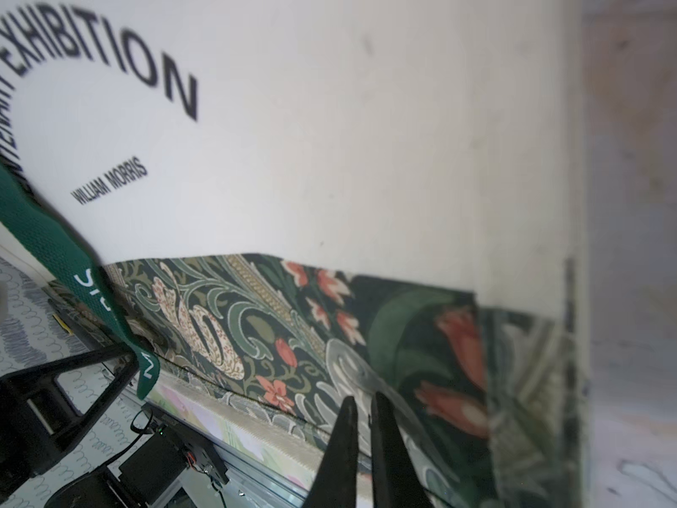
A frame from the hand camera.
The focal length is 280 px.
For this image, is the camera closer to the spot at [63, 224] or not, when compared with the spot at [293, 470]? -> Yes
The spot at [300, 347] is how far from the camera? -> 12 cm
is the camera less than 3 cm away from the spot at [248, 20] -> No
